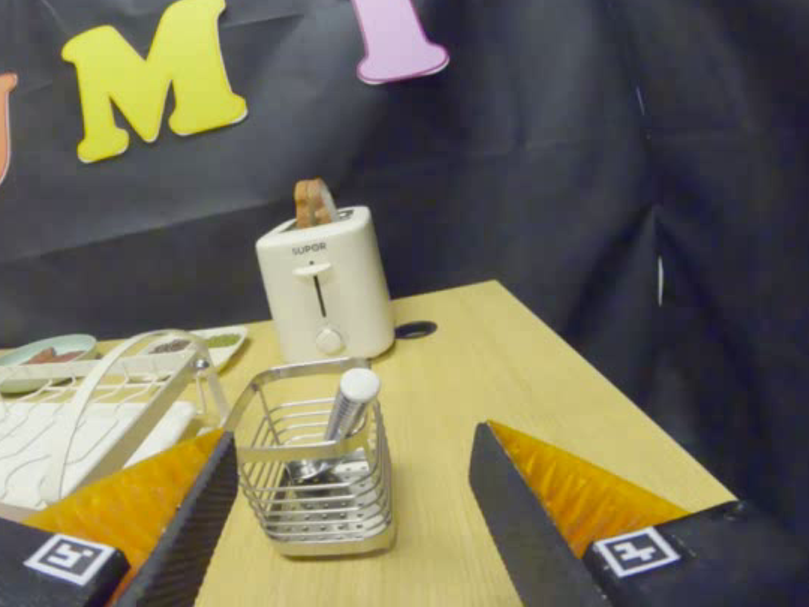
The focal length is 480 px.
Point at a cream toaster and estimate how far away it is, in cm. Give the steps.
Position in the image: (325, 281)
Edges: (267, 302), (384, 275)
Apparent size = √((384 - 267)² + (302 - 275)²) = 120 px
Real size ≈ 12.3 cm
Distance = focal length × real size / apparent size = 480 × 12.3 / 120 = 49.2 cm
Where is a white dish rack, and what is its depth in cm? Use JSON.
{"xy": [12, 430], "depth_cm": 36.5}
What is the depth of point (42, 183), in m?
0.791
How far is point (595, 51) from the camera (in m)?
0.724
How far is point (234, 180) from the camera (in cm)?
79.7
